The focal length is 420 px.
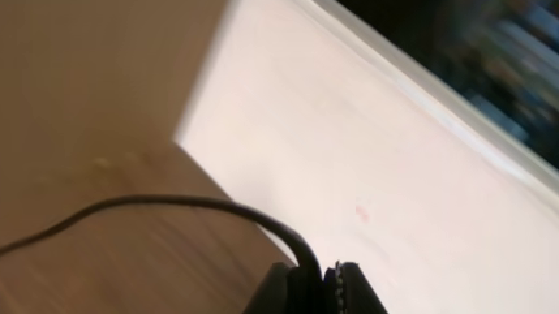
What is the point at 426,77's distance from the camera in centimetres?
54.0

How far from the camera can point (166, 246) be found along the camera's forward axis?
2.135 feet

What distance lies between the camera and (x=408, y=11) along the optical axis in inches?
66.40

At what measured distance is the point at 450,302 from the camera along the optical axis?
57.4 cm

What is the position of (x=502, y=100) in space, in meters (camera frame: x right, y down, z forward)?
(0.905, -0.227, 1.632)

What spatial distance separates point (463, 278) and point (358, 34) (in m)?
0.358

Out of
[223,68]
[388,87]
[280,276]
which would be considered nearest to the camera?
[280,276]

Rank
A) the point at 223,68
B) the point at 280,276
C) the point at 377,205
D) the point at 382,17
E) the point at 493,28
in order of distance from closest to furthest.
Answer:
the point at 280,276 → the point at 377,205 → the point at 223,68 → the point at 493,28 → the point at 382,17

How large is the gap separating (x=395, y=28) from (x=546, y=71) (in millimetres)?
616

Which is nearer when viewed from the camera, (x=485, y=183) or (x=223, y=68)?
(x=485, y=183)

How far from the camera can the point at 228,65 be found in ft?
2.304

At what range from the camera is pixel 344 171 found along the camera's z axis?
62.1 centimetres

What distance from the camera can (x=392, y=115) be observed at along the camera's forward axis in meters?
0.558

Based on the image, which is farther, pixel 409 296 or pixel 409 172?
pixel 409 296

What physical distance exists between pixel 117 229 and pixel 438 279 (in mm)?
461

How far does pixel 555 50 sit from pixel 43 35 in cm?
168.3

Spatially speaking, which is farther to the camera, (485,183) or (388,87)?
(388,87)

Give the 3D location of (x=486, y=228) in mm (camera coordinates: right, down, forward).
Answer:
(264, 91, 520)

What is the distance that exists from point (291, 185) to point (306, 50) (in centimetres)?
21.6

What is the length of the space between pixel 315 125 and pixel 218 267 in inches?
10.32

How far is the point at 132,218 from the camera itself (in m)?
0.663

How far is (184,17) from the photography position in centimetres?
61.8

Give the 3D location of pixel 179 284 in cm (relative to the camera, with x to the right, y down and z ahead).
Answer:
(-13.9, 17.8, 61.6)
